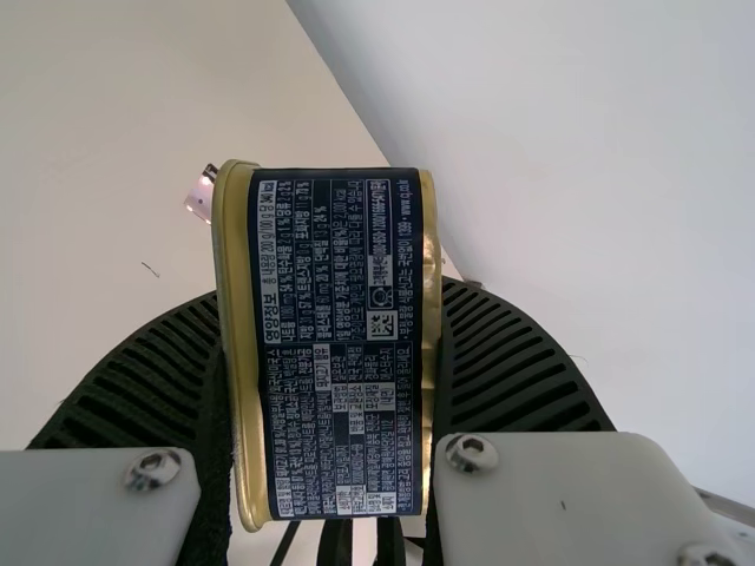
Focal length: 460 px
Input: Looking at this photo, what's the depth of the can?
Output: 0.101 metres
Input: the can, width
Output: 0.047 metres
